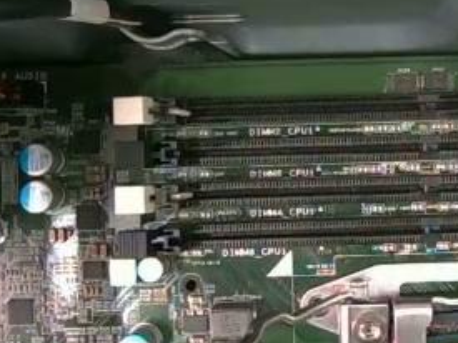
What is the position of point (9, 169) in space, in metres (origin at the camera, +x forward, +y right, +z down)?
(0.180, -0.055, -0.001)

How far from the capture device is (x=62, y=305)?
0.586ft

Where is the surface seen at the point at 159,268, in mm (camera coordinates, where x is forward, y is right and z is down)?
(166, -16, 24)

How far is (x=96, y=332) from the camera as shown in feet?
0.582

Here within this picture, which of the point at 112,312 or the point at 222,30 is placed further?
the point at 112,312

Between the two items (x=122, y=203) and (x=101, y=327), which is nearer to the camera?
(x=122, y=203)

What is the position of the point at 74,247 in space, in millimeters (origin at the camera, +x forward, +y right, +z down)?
(178, -39, 19)

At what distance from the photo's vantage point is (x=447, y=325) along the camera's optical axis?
158 millimetres

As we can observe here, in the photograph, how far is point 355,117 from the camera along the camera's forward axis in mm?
165

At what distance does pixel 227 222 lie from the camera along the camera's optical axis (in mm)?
171

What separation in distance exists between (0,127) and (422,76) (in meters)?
0.108

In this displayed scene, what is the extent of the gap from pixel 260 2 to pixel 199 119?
0.150 feet

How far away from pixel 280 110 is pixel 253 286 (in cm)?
4.6

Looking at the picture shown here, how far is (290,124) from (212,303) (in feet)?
0.164

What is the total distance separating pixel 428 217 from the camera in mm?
163

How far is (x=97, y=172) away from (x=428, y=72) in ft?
0.290

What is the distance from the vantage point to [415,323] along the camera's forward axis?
0.157 meters

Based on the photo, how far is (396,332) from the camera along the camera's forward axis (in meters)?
0.158

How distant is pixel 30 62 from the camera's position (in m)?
0.176

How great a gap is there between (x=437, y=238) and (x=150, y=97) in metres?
0.079
